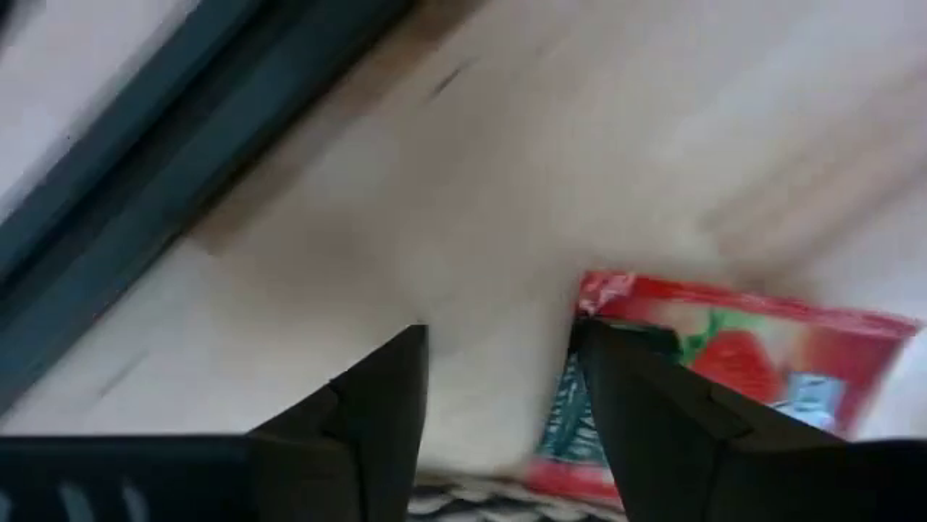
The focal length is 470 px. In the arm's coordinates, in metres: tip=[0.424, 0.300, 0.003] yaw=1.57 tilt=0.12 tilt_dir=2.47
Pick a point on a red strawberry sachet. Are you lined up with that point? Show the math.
Red strawberry sachet: pixel (793, 353)
Spot straight below the gripper: (508, 344)
Error right in the image ≈ 0.067 m
Error up in the image ≈ -0.003 m
Image right, in the arm's axes = (cos(yaw), sin(yaw)) = (cos(1.57), sin(1.57)) = (0.001, 1.000)
Image up, in the arm's axes = (-sin(yaw), cos(yaw)) = (-1.000, 0.001)
Move = error right × image right + error up × image up = 0.067 × (0.001, 1.000) + (-0.003) × (-1.000, 0.001) = (0.003, 0.067) m
Goal = tip + move = (0.424, 0.300) + (0.003, 0.067) = (0.427, 0.367) m
Length of the move = √(0.003² + 0.067²) = 0.067 m
Lined up (within 0.02 m)? 0.067 ≥ 0.02, so no
